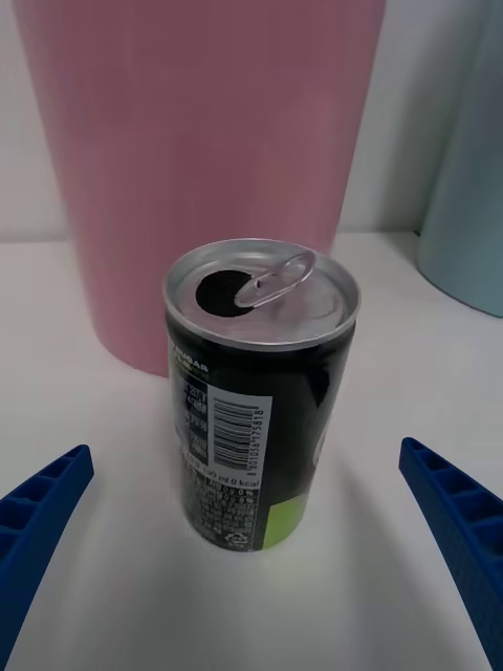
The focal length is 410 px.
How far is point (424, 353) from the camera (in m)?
0.26
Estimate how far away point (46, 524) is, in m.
0.12
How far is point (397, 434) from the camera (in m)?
0.20
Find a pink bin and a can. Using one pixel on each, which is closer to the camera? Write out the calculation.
Pink bin: at (149, 136), depth ≈ 14.8 cm
Can: at (257, 358), depth ≈ 9.5 cm
Comparison: 9.5 < 14.8
Answer: can
